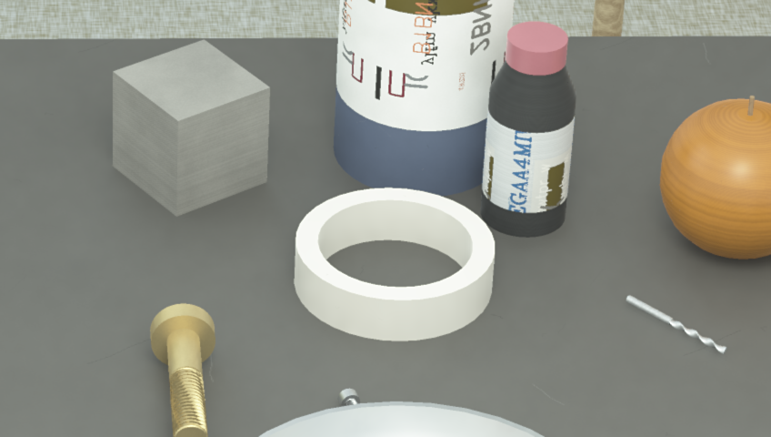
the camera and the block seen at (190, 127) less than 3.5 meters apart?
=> yes
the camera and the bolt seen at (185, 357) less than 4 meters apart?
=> yes
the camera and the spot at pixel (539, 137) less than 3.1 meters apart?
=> yes
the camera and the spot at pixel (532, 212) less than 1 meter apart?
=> no
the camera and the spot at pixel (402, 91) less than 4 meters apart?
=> yes
